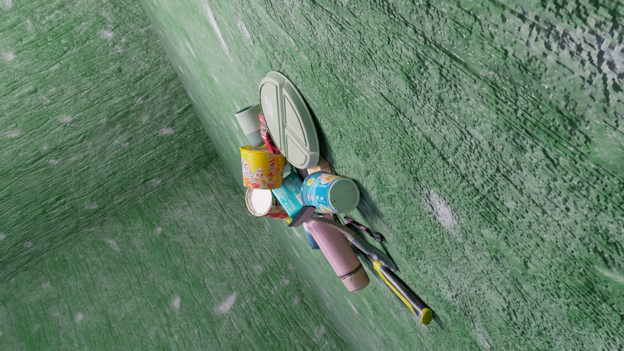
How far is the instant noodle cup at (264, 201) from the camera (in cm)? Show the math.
Opposite edges: (247, 207), (286, 212)
Actual size ~ 12.4 cm
Apparent size = sqrt((286 - 247)**2 + (212 - 207)**2) = 39 px
Focal length ~ 450 px
Depth = focal length * actual size / apparent size = 450 * 12.4 / 39 = 143.1 cm
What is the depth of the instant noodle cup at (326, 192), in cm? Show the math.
Opposite edges: (300, 192), (360, 192)
Actual size ~ 12.2 cm
Apparent size = 360 - 300 = 60 px
Depth = focal length * actual size / apparent size = 450 * 12.2 / 60 = 91.5 cm
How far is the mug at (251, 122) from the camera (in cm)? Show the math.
Opposite edges: (246, 107), (263, 144)
Actual size ~ 11.4 cm
Apparent size = sqrt((263 - 246)**2 + (144 - 107)**2) = 41 px
Depth = focal length * actual size / apparent size = 450 * 11.4 / 41 = 125.1 cm
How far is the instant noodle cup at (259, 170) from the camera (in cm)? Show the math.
Opposite edges: (241, 162), (285, 162)
Actual size ~ 12.5 cm
Apparent size = 285 - 241 = 44 px
Depth = focal length * actual size / apparent size = 450 * 12.5 / 44 = 127.8 cm
